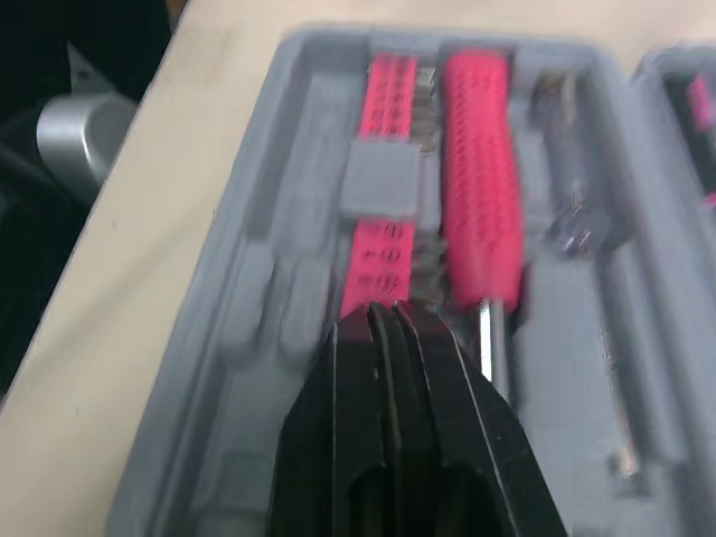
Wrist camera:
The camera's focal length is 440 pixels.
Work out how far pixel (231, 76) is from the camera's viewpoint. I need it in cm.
About 18.5 centimeters
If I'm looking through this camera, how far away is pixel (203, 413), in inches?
About 3.7 inches
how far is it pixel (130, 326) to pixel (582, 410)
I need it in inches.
About 4.7 inches
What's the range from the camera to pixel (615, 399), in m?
About 0.097 meters
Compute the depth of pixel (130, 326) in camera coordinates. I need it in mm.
About 126 millimeters
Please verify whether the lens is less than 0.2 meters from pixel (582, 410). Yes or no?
Yes
